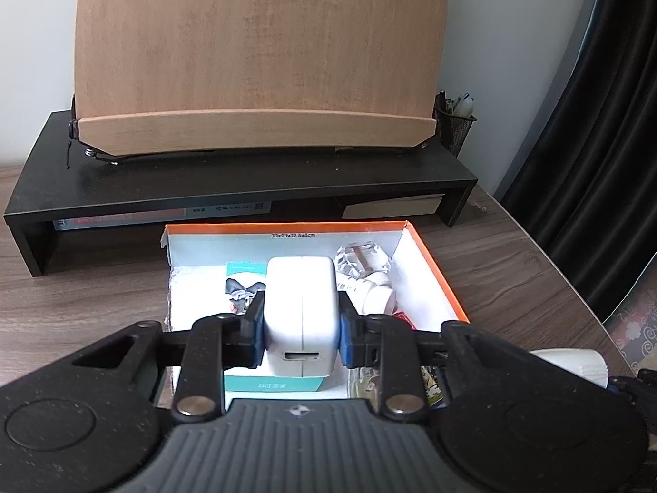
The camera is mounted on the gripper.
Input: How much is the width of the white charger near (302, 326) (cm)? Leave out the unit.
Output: 2.7
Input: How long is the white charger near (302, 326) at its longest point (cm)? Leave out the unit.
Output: 4.9
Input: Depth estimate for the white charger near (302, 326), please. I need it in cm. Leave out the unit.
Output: 12.3
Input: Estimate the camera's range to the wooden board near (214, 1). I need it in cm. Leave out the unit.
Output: 26.5
